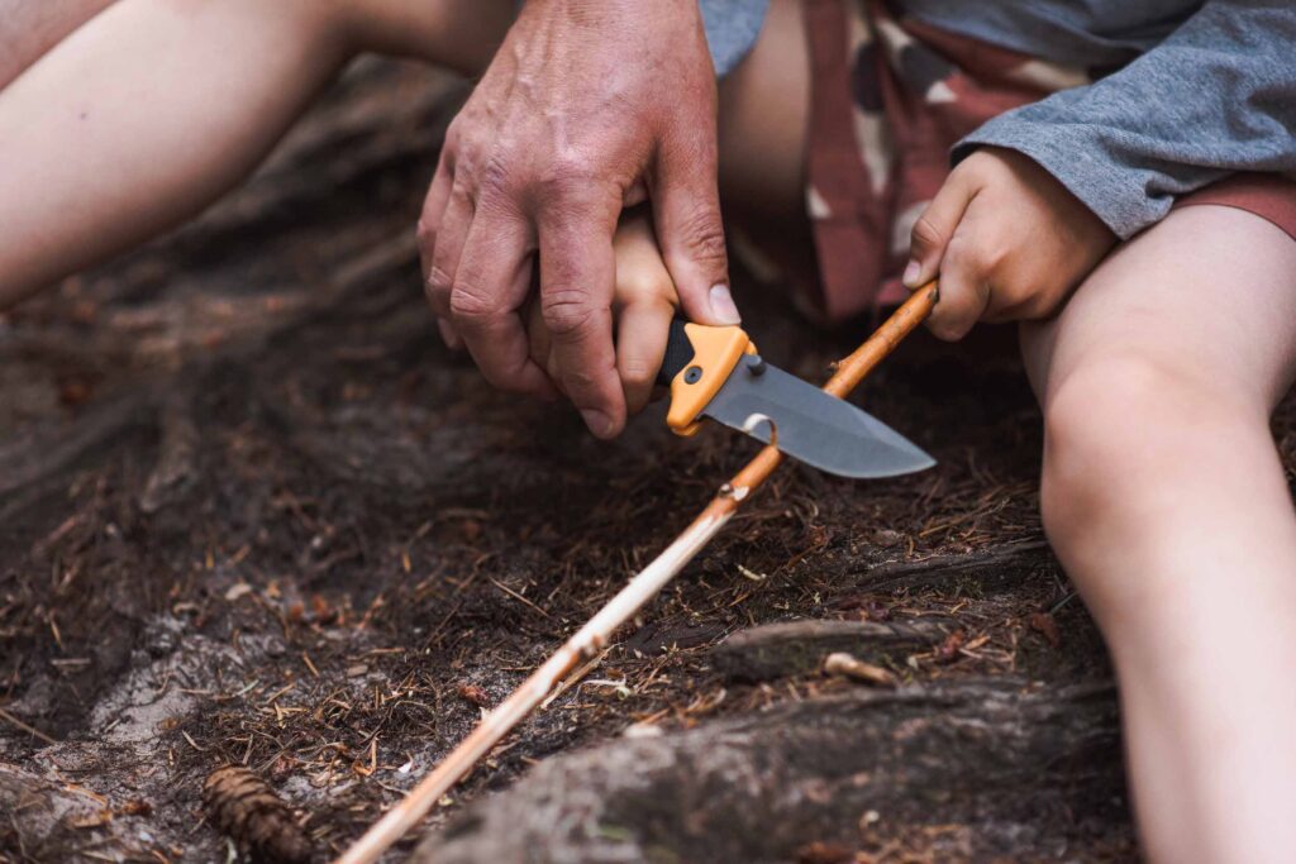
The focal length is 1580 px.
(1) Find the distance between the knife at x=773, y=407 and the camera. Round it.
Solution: Around 0.58 m.
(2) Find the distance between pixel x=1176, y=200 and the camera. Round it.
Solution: Around 0.63 m.
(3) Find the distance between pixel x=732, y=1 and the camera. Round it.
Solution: Around 0.70 m.
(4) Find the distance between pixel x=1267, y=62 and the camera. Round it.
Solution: Around 0.62 m.
